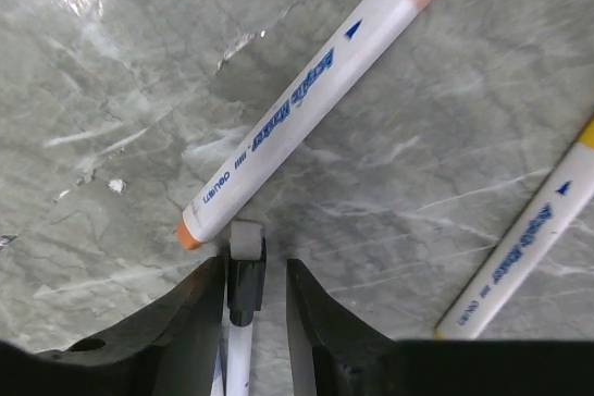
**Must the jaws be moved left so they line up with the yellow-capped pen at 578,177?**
nope

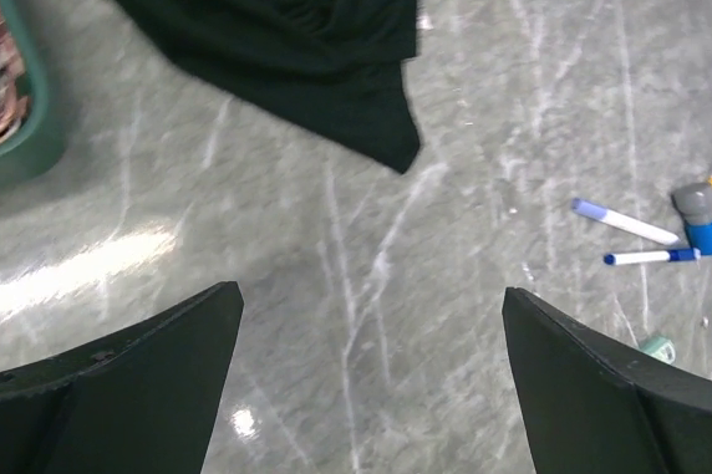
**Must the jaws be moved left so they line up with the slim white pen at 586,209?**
nope

